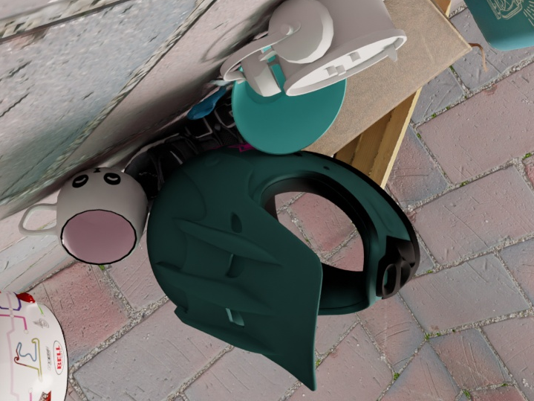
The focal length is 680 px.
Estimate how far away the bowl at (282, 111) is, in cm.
63.6
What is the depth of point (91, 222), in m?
0.631
